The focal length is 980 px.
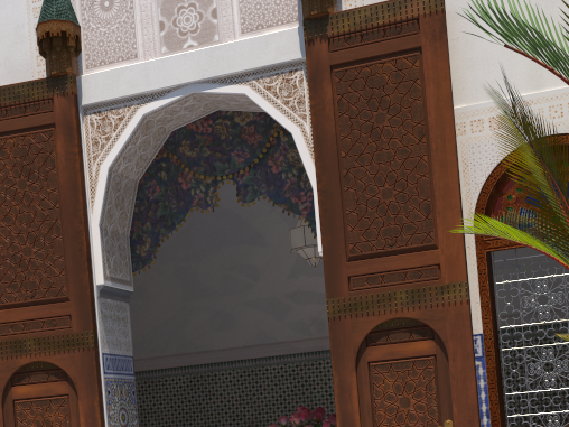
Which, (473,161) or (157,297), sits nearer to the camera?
(473,161)

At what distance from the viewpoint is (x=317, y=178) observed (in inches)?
160

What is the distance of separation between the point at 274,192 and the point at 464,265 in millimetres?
1064

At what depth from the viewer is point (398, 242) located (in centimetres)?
391

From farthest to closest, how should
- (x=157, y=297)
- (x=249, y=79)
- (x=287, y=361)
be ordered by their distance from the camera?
(x=157, y=297) > (x=287, y=361) > (x=249, y=79)

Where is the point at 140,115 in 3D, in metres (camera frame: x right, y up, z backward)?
(-0.62, 0.41, -4.49)

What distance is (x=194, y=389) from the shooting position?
670 cm

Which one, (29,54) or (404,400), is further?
(29,54)

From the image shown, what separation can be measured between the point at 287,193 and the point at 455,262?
98 centimetres

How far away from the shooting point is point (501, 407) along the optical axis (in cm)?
375

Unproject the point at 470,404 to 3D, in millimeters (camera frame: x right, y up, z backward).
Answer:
(713, -715, -3678)

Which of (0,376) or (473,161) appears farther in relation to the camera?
(0,376)

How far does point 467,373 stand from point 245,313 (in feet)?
10.2

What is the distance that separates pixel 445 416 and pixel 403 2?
1.62m

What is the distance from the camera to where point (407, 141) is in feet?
13.0

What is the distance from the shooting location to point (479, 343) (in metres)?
3.77

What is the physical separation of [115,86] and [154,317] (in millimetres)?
2674

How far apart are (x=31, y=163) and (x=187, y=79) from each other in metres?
0.80

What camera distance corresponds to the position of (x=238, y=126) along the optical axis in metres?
4.62

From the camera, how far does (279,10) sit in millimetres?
4338

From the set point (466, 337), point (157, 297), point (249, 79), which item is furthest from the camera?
point (157, 297)

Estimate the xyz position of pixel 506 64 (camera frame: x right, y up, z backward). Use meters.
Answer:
(0.86, 0.56, -3.96)

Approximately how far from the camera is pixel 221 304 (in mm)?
6740
